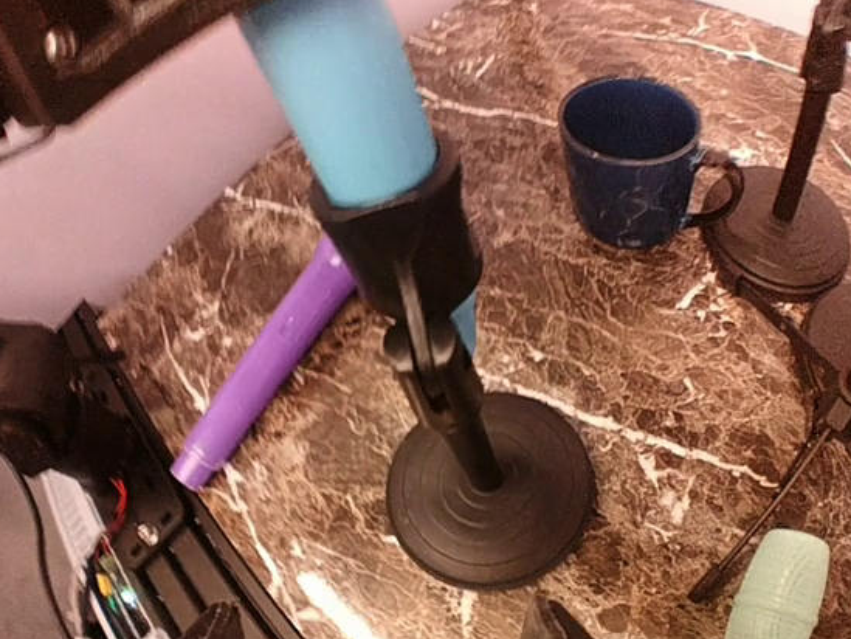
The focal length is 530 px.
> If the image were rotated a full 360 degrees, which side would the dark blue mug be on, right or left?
right
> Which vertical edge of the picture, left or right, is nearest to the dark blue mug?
right
